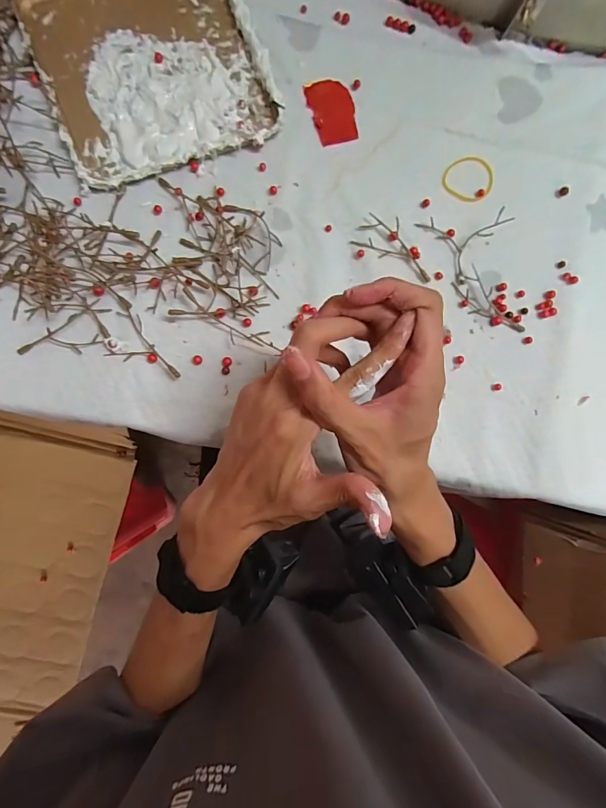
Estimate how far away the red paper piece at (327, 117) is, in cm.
38.0
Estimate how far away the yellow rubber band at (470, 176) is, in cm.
39.1
